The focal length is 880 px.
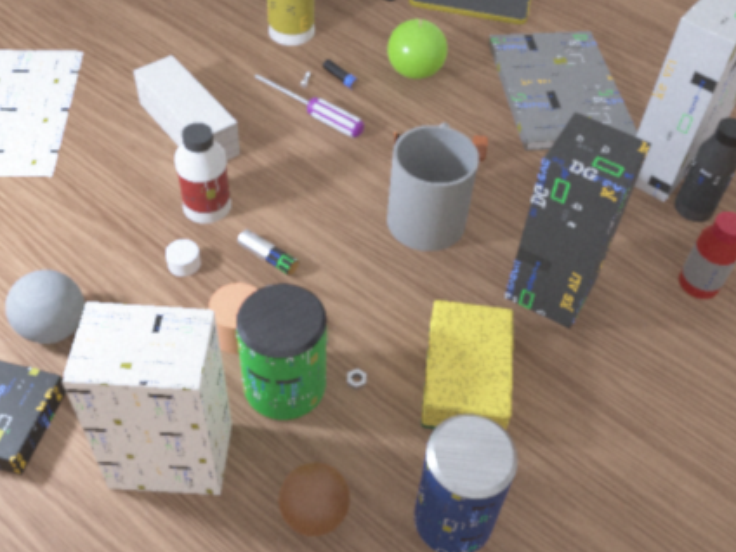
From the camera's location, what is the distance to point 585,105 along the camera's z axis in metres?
1.040

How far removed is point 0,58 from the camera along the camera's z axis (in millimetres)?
1061

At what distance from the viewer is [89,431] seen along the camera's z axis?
65.9cm

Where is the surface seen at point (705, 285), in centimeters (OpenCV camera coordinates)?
(33.6, 0.9, 86.8)

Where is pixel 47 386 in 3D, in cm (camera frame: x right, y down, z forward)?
(-27.3, 9.4, 76.3)

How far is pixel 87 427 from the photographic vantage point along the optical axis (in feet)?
2.148

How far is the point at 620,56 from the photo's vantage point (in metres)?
1.122

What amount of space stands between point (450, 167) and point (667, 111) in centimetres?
22.9

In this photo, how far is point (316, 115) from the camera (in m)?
1.009

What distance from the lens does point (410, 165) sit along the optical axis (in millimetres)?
915

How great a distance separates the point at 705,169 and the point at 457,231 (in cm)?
26.4

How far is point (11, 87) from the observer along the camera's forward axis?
3.380 ft

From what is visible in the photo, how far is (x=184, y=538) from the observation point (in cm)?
71.6

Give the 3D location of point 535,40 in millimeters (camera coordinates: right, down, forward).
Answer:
(215, -302, 1112)
